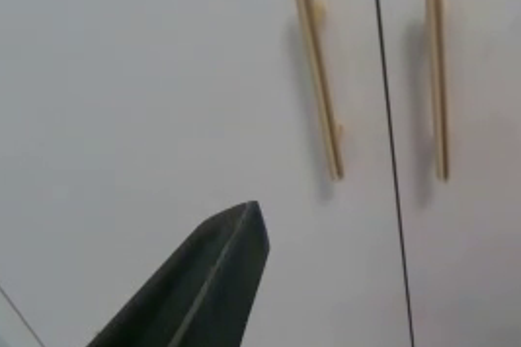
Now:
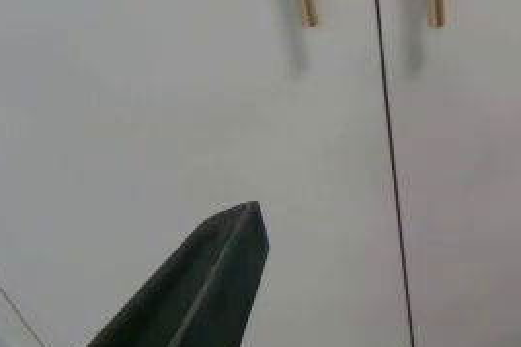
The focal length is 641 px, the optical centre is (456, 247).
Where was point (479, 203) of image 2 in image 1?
[478, 300]
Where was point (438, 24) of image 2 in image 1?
[444, 176]
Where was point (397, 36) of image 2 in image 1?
[409, 176]
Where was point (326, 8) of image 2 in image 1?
[350, 161]
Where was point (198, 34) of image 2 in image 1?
[240, 174]
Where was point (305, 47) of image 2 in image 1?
[331, 184]
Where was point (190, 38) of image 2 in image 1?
[233, 177]
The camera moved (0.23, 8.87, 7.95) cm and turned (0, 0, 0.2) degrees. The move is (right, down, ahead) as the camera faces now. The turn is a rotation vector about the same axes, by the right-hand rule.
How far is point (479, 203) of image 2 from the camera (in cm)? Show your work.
Same point in image 1: (478, 300)
Lens distortion: small
Corrected for the turn = (478, 300) rotated by (0, 0, -0.2) degrees = (478, 300)
Shift in y = 300 - 203 = 97 px
Pixels from centre = 300 - 247 = 53 px
Depth = (focal length * move down - pixels from centre * move ahead) / shift = (641 * 8.87 - 53 * 7.95) / 97 = (5685.67 - 421.35) / 97 = 5264.32 / 97 = 54.3 cm
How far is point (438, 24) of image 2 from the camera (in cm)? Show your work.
Same point in image 1: (444, 176)
Lens distortion: small
Corrected for the turn = (444, 176) rotated by (0, 0, -0.2) degrees = (444, 176)
Shift in y = 176 - 24 = 152 px
Pixels from centre = 176 - 247 = -71 px
Depth = (focal length * move down - pixels from centre * move ahead) / shift = (641 * 8.87 - (-71) * 7.95) / 152 = (5685.67 - (-564.45)) / 152 = 6250.12 / 152 = 41.1 cm
